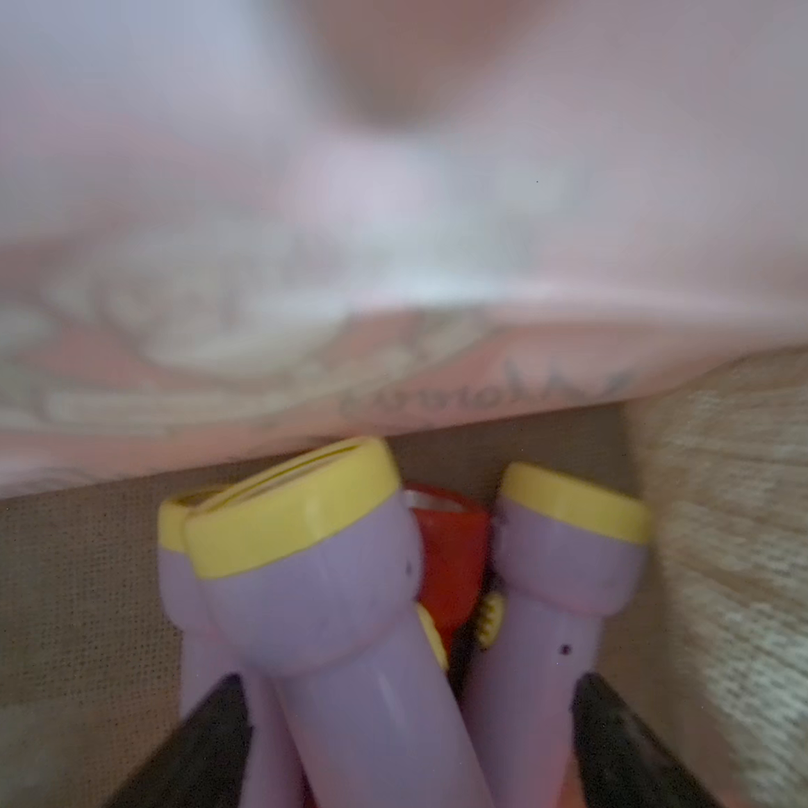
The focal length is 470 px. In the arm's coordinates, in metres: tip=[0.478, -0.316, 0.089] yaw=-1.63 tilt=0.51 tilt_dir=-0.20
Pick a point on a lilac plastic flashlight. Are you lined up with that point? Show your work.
Lilac plastic flashlight: pixel (572, 531)
Spot straight below the gripper: (405, 667)
Gap right in the picture ≈ 0.049 m
Gap up in the picture ≈ 0.023 m
Picture right, in the arm's axes = (cos(yaw), sin(yaw)) = (cos(-1.63), sin(-1.63)) = (-0.059, -0.998)
Picture up, in the arm's axes = (-sin(yaw), cos(yaw)) = (0.998, -0.059)
Move = gap right × picture right + gap up × picture up = 0.049 × (-0.059, -0.998) + 0.023 × (0.998, -0.059) = (0.020, -0.050) m
Goal = tip + move = (0.478, -0.316) + (0.020, -0.050) = (0.498, -0.366) m
Length of the move = √(0.020² + (-0.050)²) = 0.054 m
Lined up (within 0.02 m)? 0.054 ≥ 0.02, so no
